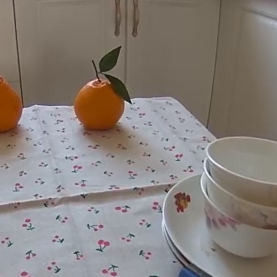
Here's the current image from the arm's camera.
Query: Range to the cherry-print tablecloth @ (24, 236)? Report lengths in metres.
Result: approx. 0.344 metres
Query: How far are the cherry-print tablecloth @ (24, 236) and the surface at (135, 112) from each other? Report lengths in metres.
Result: approx. 0.366 metres
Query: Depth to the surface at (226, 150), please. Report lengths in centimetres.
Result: approx. 33.1 centimetres
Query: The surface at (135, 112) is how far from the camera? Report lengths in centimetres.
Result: approx. 65.6 centimetres
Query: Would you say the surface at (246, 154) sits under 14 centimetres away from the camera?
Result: no
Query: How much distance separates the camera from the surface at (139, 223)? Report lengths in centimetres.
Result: approx. 38.1 centimetres
